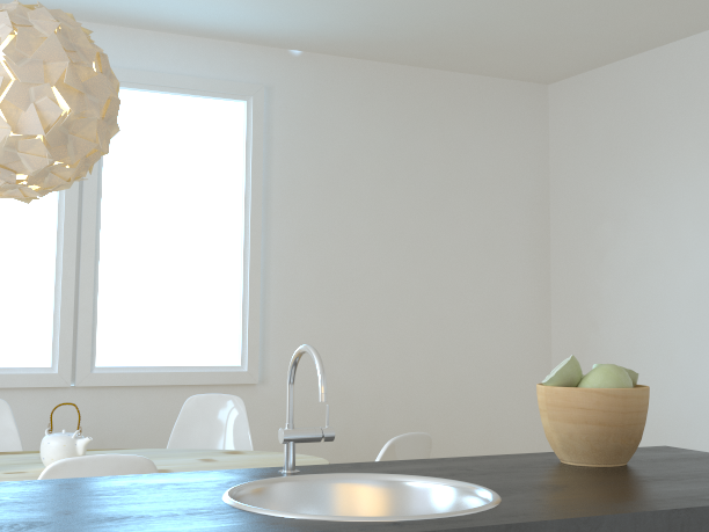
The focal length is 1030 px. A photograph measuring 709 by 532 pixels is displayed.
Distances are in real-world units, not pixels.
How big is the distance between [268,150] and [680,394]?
249 cm

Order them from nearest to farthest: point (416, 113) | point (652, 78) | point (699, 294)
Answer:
1. point (699, 294)
2. point (652, 78)
3. point (416, 113)

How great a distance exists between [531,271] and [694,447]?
1.49 meters

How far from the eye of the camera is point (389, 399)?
5727 millimetres

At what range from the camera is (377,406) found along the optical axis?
5693mm

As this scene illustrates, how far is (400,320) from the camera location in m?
5.78

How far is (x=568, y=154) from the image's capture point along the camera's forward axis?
6.13 metres

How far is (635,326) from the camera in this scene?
5.56 metres

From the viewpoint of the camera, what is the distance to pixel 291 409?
176 centimetres

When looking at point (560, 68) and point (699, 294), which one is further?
point (560, 68)

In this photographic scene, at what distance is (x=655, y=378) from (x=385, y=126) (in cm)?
201

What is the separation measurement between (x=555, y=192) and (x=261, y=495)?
4.89 m

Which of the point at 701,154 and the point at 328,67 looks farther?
the point at 328,67

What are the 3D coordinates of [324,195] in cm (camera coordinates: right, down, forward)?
(-16, -39, 562)

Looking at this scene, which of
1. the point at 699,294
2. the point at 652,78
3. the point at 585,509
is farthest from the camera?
the point at 652,78

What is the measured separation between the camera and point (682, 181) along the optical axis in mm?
5264

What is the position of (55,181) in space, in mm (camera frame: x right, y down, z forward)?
(-938, -265, 3203)

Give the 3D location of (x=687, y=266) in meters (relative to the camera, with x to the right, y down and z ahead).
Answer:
(1.70, 0.00, 5.22)

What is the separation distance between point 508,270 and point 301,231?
135 centimetres

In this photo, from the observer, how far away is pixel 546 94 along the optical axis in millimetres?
6309

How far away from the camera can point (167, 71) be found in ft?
17.3

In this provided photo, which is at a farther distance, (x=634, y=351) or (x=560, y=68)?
(x=560, y=68)

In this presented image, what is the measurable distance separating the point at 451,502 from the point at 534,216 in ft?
15.5
